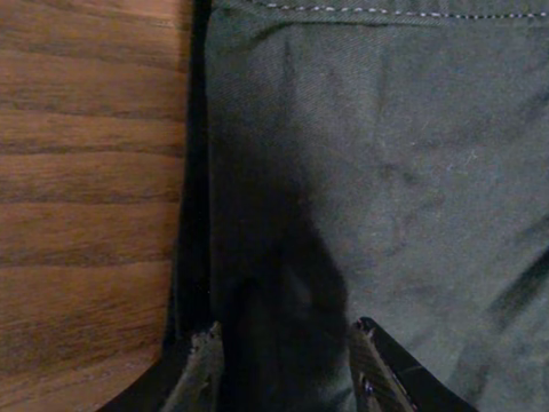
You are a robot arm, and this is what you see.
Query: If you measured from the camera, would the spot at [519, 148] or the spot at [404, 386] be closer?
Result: the spot at [404, 386]
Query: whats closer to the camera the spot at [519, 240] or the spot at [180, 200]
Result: the spot at [180, 200]
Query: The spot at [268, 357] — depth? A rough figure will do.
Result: around 98 millimetres
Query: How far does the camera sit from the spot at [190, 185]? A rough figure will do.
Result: around 92 millimetres
